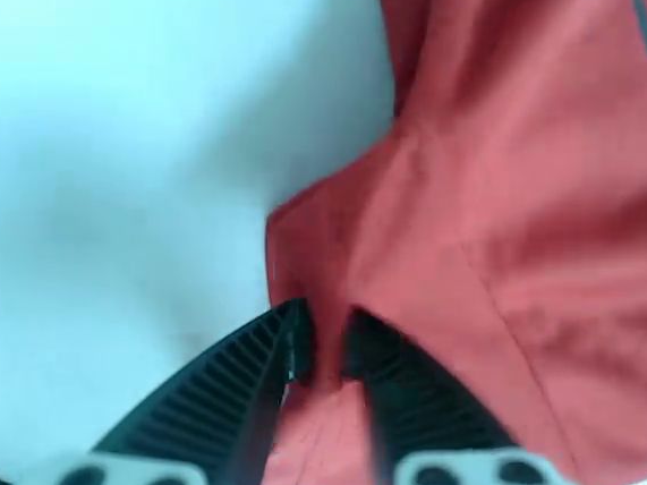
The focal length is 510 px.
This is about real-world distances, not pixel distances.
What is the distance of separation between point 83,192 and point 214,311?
0.163 feet

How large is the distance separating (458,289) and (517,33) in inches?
3.02

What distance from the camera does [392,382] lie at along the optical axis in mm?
99

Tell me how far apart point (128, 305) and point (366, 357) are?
0.080 m

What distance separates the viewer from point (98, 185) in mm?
145

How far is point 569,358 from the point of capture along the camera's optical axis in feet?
0.567

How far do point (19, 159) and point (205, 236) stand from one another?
0.173 ft

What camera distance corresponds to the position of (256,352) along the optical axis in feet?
0.362

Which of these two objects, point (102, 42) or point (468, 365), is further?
point (468, 365)

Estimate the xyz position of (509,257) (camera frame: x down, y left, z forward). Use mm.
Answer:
(5, -59, 162)

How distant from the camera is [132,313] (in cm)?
15.3

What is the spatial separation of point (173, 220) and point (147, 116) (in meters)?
0.029

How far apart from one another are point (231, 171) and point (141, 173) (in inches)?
0.98

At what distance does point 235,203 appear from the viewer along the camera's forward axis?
149 mm

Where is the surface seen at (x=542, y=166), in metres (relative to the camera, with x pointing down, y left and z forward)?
(-0.024, -0.068, 0.158)

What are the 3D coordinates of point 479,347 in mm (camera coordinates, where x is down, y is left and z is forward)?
(35, -51, 167)

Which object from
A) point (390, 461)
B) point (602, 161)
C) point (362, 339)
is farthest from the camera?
point (602, 161)

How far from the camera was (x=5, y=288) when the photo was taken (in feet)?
0.486

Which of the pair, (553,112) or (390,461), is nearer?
(390,461)

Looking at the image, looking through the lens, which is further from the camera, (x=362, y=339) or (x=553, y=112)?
(x=553, y=112)

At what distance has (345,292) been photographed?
0.425 feet

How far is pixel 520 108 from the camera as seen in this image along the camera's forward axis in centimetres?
15.0

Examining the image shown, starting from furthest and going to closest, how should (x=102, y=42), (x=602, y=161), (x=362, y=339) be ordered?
1. (x=602, y=161)
2. (x=102, y=42)
3. (x=362, y=339)
